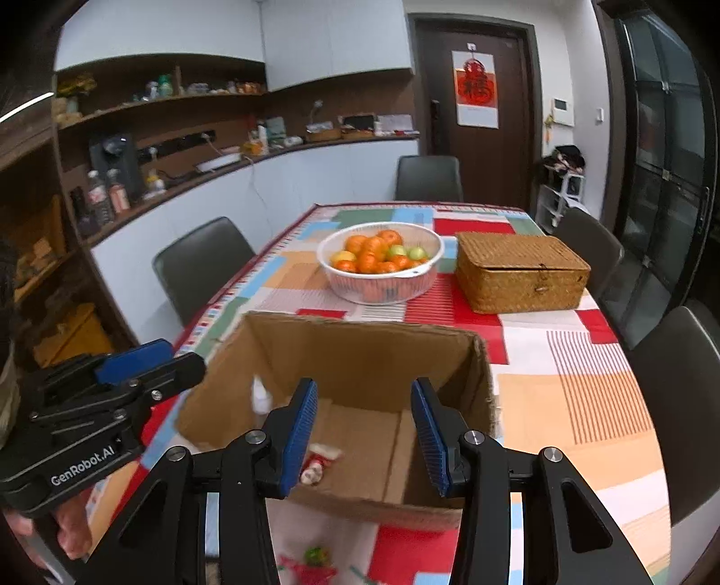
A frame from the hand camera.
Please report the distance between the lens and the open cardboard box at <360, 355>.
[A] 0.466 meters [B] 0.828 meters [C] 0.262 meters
[C] 0.262 meters
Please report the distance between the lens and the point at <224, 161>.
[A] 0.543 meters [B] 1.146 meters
[B] 1.146 meters
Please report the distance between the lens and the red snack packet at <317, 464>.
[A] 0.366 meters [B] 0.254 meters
[B] 0.254 meters
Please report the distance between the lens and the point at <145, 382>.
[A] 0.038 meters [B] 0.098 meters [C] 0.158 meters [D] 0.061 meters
[B] 0.098 meters
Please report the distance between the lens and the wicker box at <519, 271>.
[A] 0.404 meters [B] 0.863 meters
[A] 0.404 meters
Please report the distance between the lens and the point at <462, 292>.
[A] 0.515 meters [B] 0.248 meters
[A] 0.515 meters
